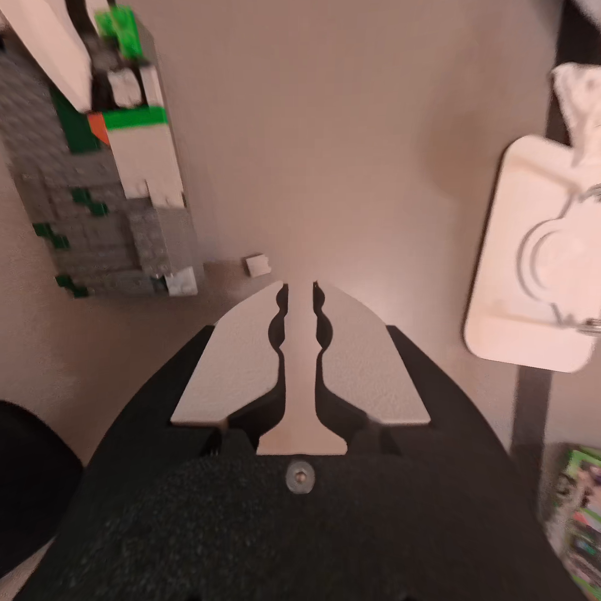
proximity winner pixel x=224, y=392 vs pixel x=511, y=202: pixel x=224, y=392
pixel x=283, y=190 z distance from camera (inches): 8.6
lens-to-pixel x=458, y=23 distance (inches): 9.1
